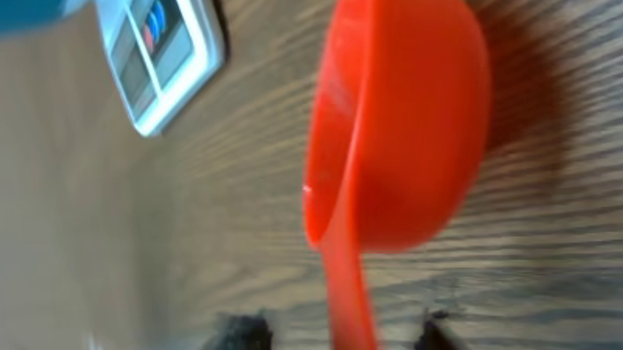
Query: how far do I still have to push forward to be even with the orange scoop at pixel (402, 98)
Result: Approximately 0.015 m.
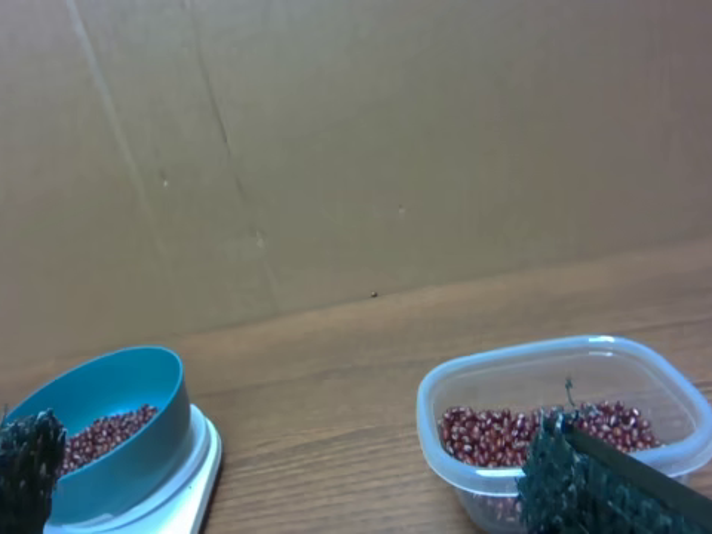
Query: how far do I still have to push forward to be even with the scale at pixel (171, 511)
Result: Approximately 0.185 m.
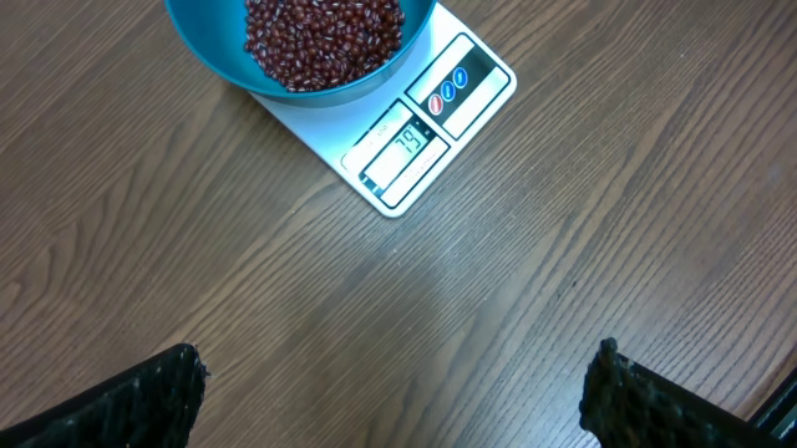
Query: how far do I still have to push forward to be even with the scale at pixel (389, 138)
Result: Approximately 0.238 m.
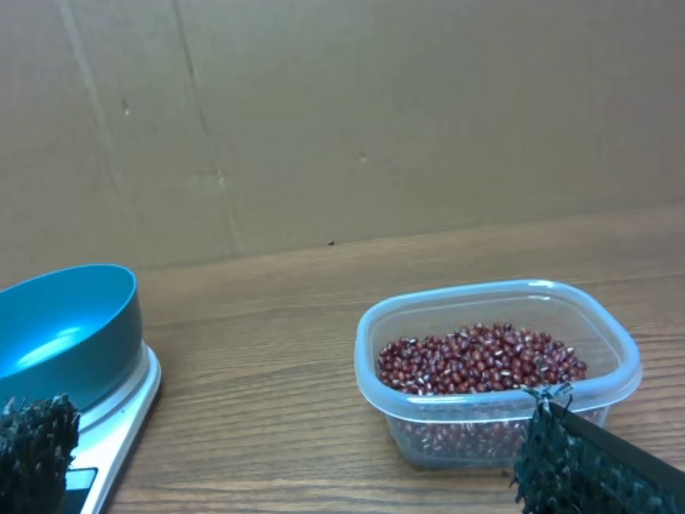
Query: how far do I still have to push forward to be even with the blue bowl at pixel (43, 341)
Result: Approximately 0.286 m.
